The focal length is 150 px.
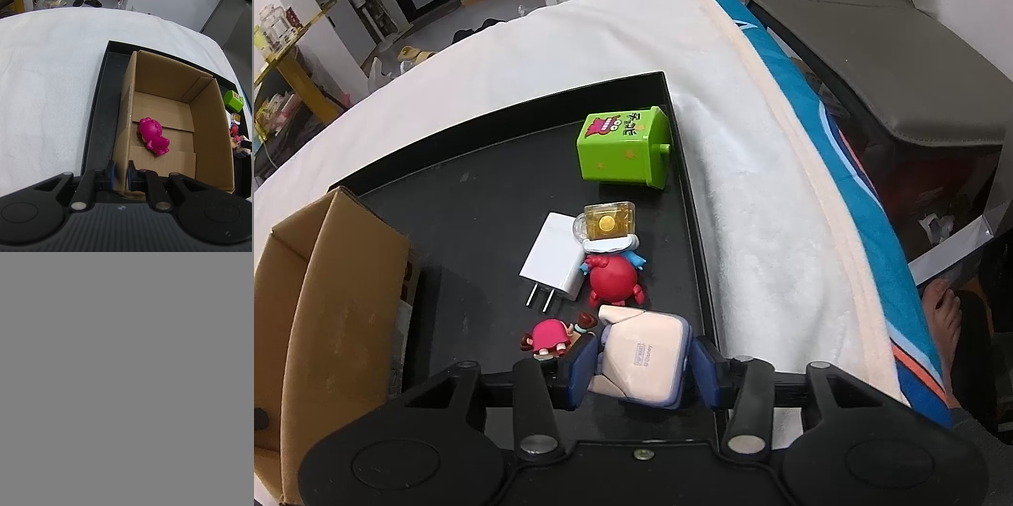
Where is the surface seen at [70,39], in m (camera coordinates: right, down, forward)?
(-0.143, -0.230, 0.311)

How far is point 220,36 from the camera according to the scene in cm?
93.9

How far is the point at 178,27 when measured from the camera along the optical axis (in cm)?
46.1

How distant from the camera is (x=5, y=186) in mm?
157

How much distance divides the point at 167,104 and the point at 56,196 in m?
0.247

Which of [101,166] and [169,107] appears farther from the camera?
[169,107]

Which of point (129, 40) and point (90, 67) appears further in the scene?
point (129, 40)

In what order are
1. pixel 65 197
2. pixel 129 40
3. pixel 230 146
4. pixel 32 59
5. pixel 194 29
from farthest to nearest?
pixel 194 29 → pixel 129 40 → pixel 32 59 → pixel 230 146 → pixel 65 197

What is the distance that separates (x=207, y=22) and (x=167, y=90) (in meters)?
1.558

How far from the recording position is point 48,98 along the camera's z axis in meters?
0.231

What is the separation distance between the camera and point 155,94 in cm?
26.8

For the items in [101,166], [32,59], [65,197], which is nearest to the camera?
[65,197]

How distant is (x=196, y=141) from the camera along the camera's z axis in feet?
0.767

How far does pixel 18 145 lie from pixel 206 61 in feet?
1.837

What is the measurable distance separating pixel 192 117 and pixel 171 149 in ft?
0.267

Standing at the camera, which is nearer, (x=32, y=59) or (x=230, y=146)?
(x=230, y=146)

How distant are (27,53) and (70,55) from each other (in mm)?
124

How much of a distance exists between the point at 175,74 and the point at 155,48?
19.2cm

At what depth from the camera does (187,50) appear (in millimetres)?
400

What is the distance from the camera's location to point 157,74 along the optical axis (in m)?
0.225

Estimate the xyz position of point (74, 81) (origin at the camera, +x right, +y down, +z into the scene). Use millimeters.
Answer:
(-98, -85, 256)

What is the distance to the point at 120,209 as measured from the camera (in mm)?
55

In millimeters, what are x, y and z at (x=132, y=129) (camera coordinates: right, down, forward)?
(10, 5, 231)
